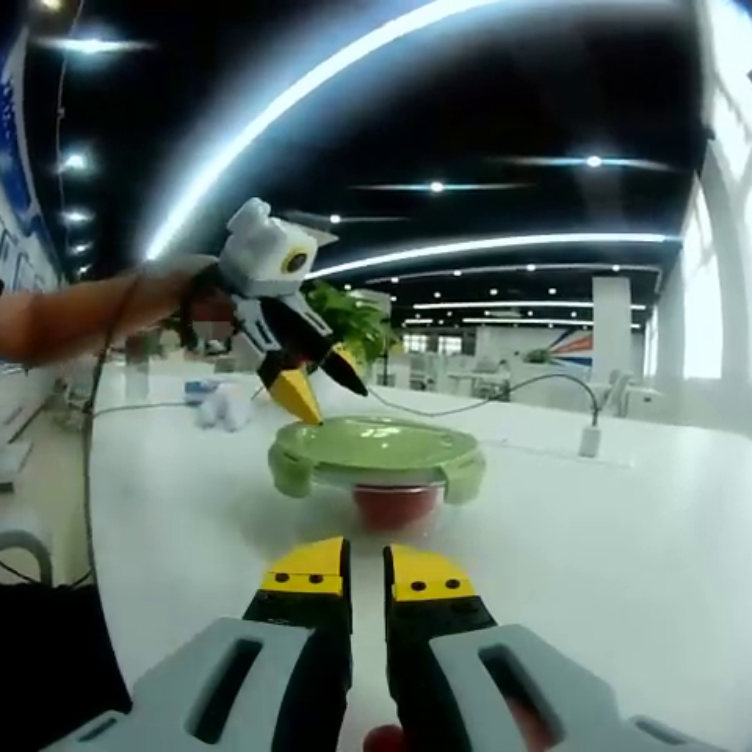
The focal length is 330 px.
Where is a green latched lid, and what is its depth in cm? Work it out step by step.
Position in the image: (362, 450)
Edges: (270, 453), (484, 462)
Apparent size = sqrt((484 - 270)^2 + (462 - 453)^2) = 214 px
True size: about 15.8 cm
Depth = focal length * true size / apparent size = 330 * 15.8 / 214 = 24.4 cm
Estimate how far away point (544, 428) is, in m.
0.698
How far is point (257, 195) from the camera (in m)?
3.217
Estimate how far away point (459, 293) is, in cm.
512.5
